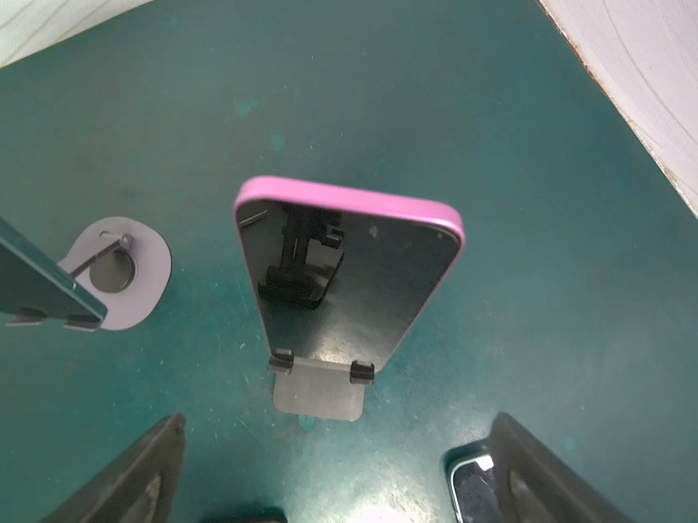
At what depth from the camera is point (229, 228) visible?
26.3 centimetres

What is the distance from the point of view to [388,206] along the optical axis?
89mm

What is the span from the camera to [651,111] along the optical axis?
0.336 meters

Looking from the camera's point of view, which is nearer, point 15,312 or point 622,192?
point 15,312

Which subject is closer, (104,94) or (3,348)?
(3,348)

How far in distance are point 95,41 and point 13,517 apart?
1.204 feet

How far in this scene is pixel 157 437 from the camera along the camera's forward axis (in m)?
0.080

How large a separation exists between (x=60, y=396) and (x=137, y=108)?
0.757ft

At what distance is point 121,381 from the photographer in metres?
0.241

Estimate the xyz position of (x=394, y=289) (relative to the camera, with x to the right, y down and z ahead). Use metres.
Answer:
(0.017, 0.009, 0.118)

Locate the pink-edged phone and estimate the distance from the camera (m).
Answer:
(349, 274), 0.113 m

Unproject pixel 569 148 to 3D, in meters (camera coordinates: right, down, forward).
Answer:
(0.204, -0.098, 0.297)

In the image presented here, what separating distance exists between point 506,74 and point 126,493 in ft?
1.236

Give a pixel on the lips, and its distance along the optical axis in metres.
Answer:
(361, 371), 0.206 metres

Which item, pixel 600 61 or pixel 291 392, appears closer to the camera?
pixel 291 392

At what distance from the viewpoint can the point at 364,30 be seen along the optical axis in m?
0.300

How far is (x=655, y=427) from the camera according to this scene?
0.266 m

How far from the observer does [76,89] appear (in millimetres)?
271

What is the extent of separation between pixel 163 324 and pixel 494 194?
30.0cm
